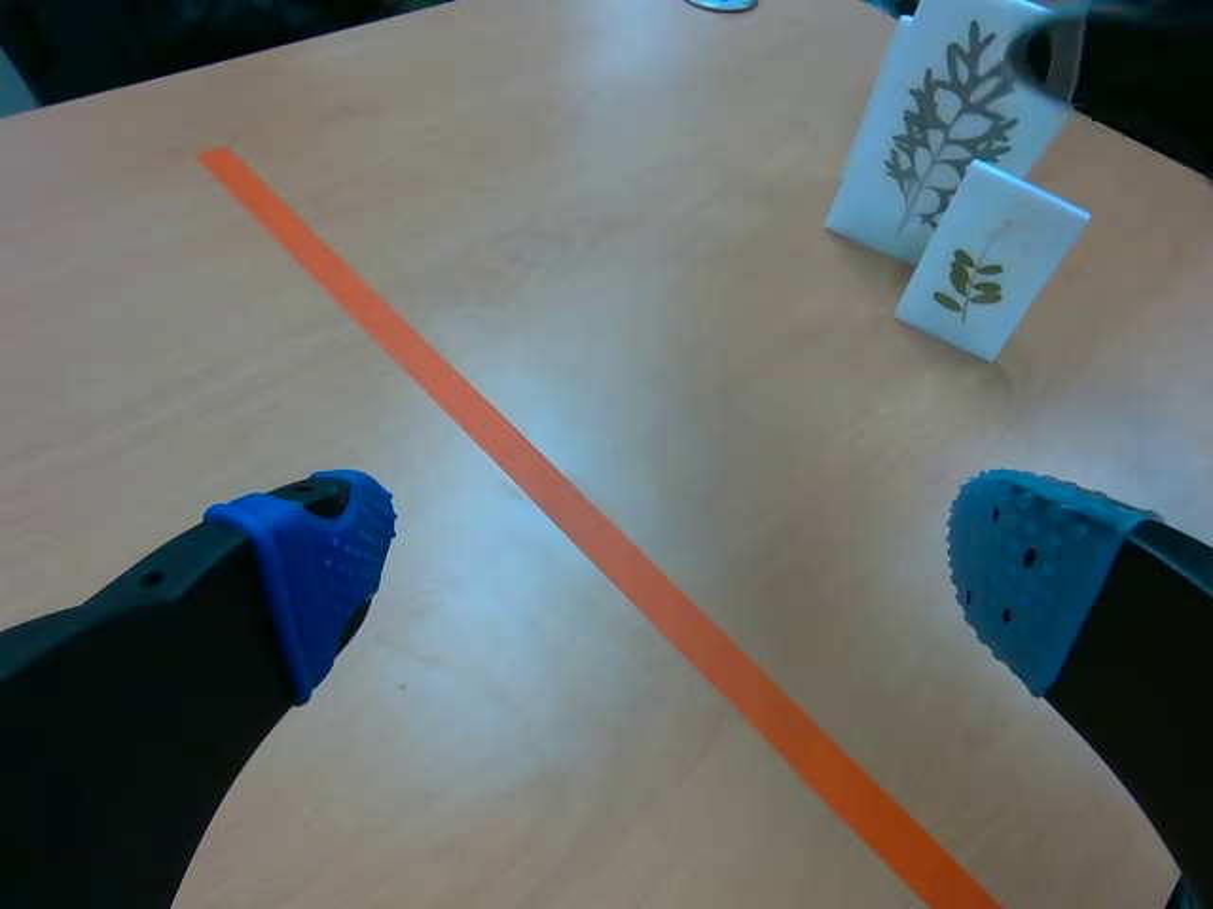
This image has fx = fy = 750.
need width of the white card seen at (1005, 235)
Answer in centimeters. Leave out the unit. -> 6.0
What's the biggest dimension of the white card seen at (1005, 235)? Answer in centimeters. Leave out the unit. -> 9.0
What depth does the camera see the white card seen at (1005, 235) at? Answer in centimeters. Leave out the unit. -> 36.8
